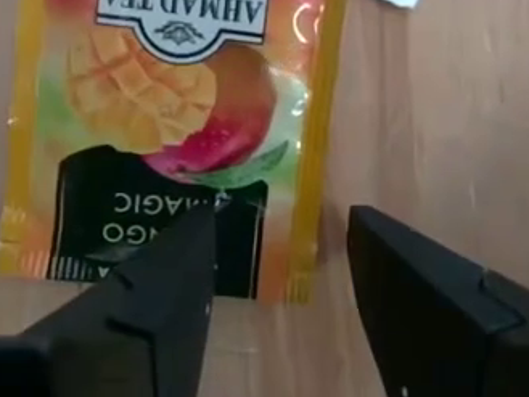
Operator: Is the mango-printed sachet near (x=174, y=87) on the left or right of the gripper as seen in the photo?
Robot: Left
